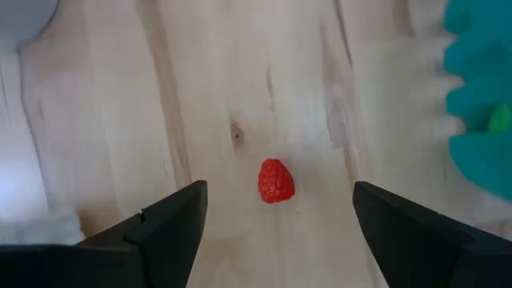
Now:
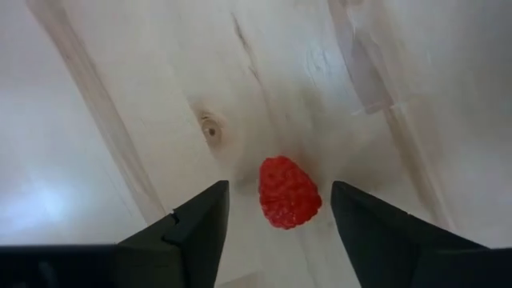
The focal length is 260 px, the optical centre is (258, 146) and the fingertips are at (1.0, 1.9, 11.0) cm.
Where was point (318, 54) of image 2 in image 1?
[311, 106]
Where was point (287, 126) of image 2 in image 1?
[283, 143]
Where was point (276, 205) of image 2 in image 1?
[266, 188]
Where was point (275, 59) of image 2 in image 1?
[286, 103]
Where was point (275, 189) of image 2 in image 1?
[268, 177]
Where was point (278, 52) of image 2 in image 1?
[289, 99]
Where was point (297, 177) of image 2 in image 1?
[283, 173]
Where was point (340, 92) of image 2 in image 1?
[320, 131]
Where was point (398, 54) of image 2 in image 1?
[357, 119]
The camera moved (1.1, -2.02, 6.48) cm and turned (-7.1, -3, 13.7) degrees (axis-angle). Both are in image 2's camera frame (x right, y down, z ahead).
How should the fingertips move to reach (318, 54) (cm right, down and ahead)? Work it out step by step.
Same point in image 1: (311, 106)
Lens distortion: small
Corrected for the turn = (311, 106) rotated by (7.1, 3, -13.7) degrees = (312, 58)
Parallax in x = 312 − 318 = -6 px, too small to triangulate
Estimated depth ≈ 10.4 cm
Right of the camera = (x − centre x) × depth ÷ focal length = (318 − 258) × 10.4 ÷ 260 = 2.4 cm
Down from the camera = (y − centre y) × depth ÷ focal length = (54 − 146) × 10.4 ÷ 260 = -3.7 cm
Offset = (right, down, depth) − fingertips = (2.4, -3.7, 10.4) − (1.0, 1.9, 11.0) = (1.4, -5.6, -0.6) cm
Between the fingers? no
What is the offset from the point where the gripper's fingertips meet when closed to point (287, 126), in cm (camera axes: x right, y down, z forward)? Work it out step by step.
Same point in image 1: (283, 143)
Lens distortion: small
Corrected for the turn = (283, 143) rotated by (7.1, 3, -13.7) degrees = (292, 103)
Parallax in y = 103 − 126 = -23 px
Pixels from centre = 103 − 146 = -43 px
Depth = (focal length × move down − pixels from centre × move ahead) ÷ parallax = (260 × (-2.02) − (-43) × 6.48) ÷ (-23) = (-525.2 − (-278.64)) ÷ (-23) = -246.56 ÷ (-23) = 10.7 cm
Right of the camera = (x − centre x) × depth ÷ focal length = (287 − 258) × 10.7 ÷ 260 = 1.2 cm
Down from the camera = (y − centre y) × depth ÷ focal length = (126 − 146) × 10.7 ÷ 260 = -0.8 cm
Offset = (right, down, depth) − fingertips = (1.2, -0.8, 10.7) − (1.0, 1.9, 11.0) = (0.2, -2.7, -0.3) cm
Between the fingers? no
